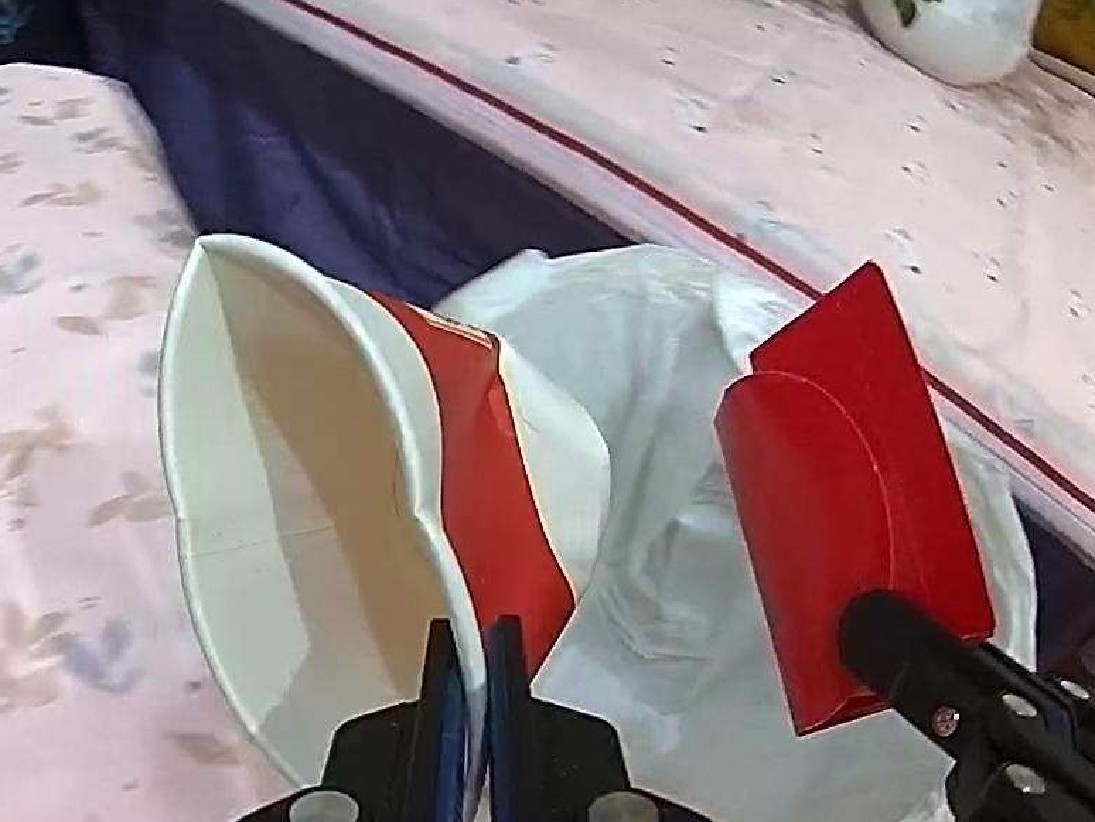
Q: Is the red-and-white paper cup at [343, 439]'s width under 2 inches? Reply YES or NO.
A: NO.
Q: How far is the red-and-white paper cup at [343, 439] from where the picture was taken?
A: 5.6 inches.
